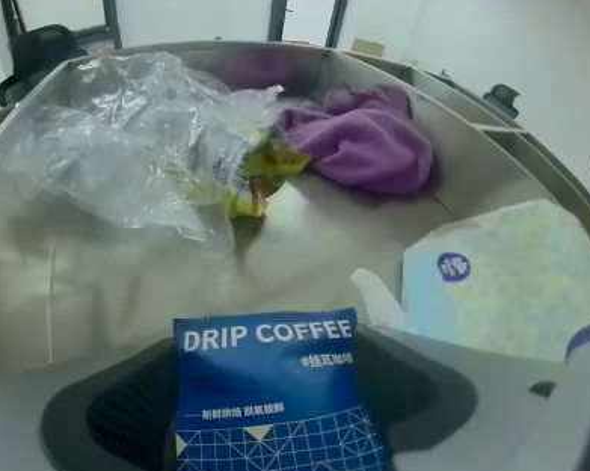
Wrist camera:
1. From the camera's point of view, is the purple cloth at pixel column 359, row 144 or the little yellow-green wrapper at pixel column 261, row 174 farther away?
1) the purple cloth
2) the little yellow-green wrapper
1
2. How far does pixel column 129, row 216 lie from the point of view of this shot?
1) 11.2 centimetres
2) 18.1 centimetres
1
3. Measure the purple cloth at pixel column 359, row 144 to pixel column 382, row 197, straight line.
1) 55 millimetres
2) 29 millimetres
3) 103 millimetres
1
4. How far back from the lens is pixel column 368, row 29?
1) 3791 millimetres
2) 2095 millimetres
2
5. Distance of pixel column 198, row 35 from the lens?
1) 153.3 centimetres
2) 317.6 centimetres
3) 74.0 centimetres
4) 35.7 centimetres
1
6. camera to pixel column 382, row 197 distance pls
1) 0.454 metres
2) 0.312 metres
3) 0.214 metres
3
